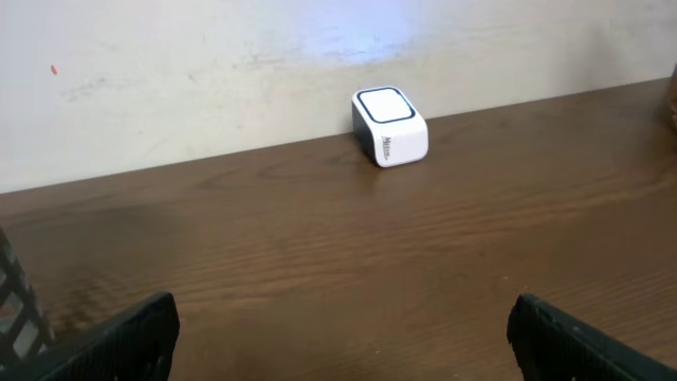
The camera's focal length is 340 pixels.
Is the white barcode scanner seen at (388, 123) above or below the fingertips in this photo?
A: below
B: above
B: above
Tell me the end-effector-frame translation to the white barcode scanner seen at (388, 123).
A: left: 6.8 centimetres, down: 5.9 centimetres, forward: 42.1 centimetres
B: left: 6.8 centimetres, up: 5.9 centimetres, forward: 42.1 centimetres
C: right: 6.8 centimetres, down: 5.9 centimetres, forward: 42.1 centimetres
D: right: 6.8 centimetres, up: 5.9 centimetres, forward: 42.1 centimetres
C: right: 6.8 centimetres, down: 5.9 centimetres, forward: 42.1 centimetres
